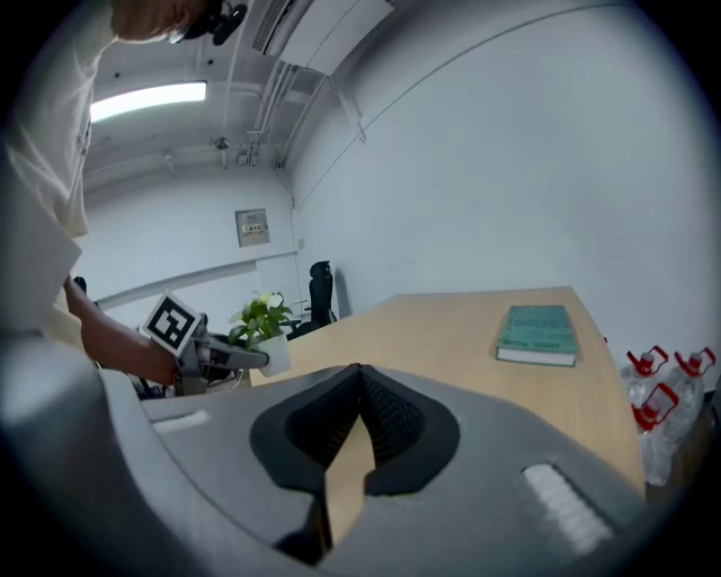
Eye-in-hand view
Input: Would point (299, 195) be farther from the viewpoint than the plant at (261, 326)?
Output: Yep
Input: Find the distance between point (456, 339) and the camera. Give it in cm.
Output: Approx. 42.9cm
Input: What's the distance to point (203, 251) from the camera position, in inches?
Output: Approx. 71.3in
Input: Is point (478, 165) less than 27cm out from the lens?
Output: Nope
